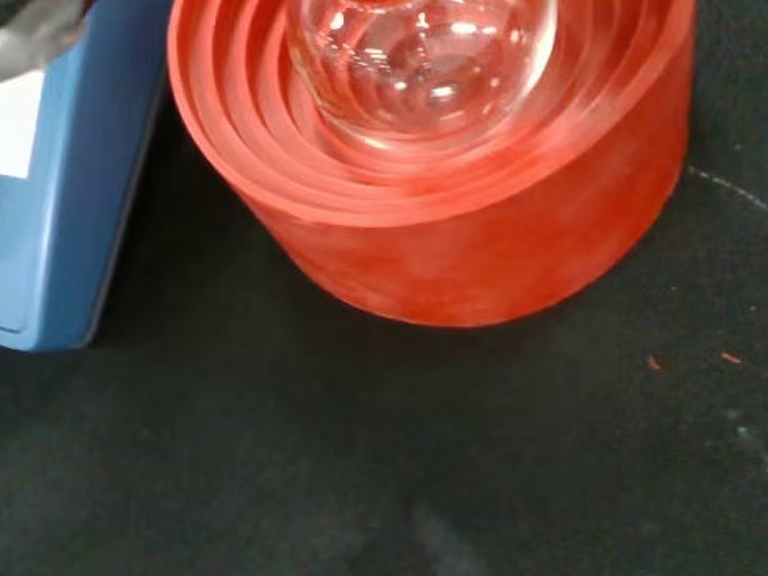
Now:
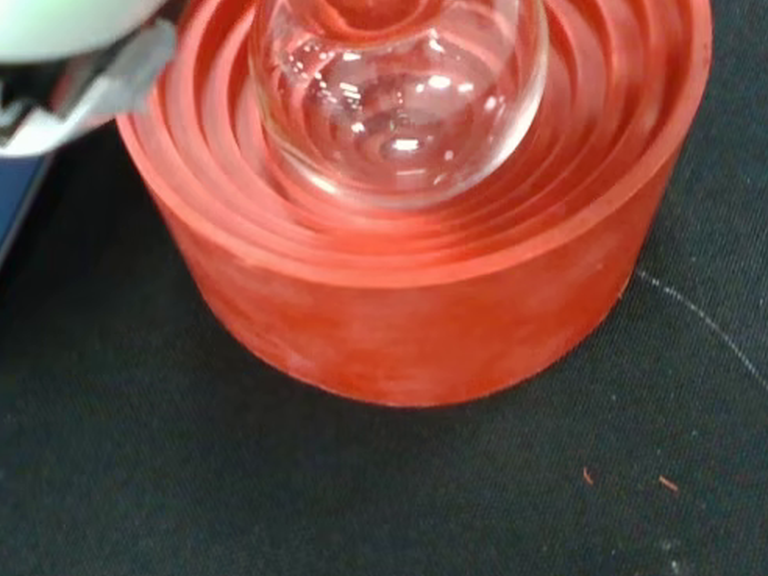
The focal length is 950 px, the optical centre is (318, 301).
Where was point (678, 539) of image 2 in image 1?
[744, 407]
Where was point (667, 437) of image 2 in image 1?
[726, 317]
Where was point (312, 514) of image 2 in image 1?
[408, 430]
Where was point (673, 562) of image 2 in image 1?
[741, 428]
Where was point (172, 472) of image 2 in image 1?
[284, 411]
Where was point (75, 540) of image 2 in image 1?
[212, 478]
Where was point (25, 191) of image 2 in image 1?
[126, 189]
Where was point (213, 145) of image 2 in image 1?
[271, 126]
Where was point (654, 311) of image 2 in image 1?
[704, 202]
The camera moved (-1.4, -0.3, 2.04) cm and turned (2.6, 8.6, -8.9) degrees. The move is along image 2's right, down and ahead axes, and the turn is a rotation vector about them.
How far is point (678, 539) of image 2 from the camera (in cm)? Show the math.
Match in image 1: (744, 407)
Lens distortion: small
Corrected for the turn = (744, 407) rotated by (-2.6, -8.6, 8.9) degrees = (562, 495)
Parallax in x = 562 - 678 = -116 px
Pixels from centre = 562 - 318 = 244 px
Depth = (focal length * move right - pixels from centre * move ahead) / parallax = (950 * (-1.4) - 244 * 2.04) / (-116) = (-1330 - 497.76) / (-116) = -1827.76 / (-116) = 15.8 cm
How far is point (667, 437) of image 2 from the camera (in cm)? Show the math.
Match in image 1: (726, 317)
Lens distortion: small
Corrected for the turn = (726, 317) rotated by (-2.6, -8.6, 8.9) degrees = (558, 408)
Parallax in x = 558 - 667 = -109 px
Pixels from centre = 558 - 318 = 240 px
Depth = (focal length * move right - pixels from centre * move ahead) / parallax = (950 * (-1.4) - 240 * 2.04) / (-109) = (-1330 - 489.6) / (-109) = -1819.6 / (-109) = 16.7 cm
